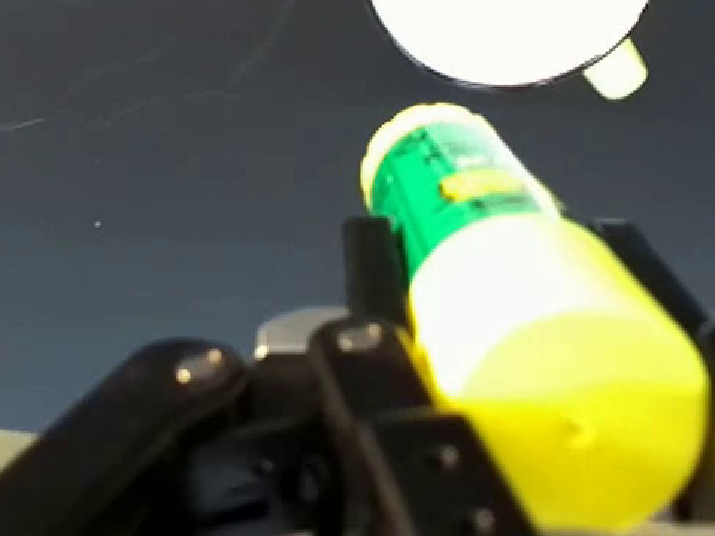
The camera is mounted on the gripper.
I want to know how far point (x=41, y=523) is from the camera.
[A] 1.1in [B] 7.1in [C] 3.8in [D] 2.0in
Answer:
C
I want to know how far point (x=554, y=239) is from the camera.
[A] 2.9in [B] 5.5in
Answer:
B
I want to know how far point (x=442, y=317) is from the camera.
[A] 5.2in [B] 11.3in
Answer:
A
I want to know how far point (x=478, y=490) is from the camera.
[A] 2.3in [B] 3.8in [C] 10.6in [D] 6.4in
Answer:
B
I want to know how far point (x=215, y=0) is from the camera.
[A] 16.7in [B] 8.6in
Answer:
A
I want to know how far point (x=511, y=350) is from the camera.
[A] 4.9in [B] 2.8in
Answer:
A
